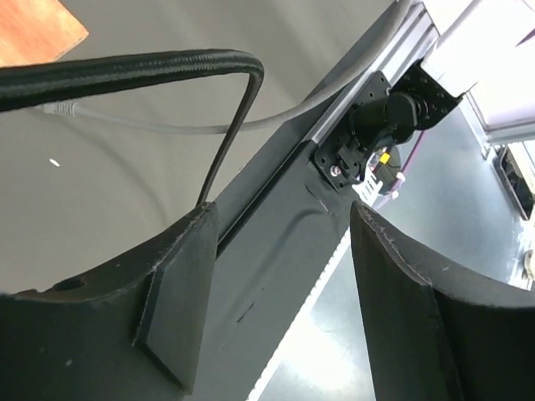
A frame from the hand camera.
Estimate the straight-line distance from the gripper tips to the wooden board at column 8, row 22. (in mm) Digits only.
Answer: 273
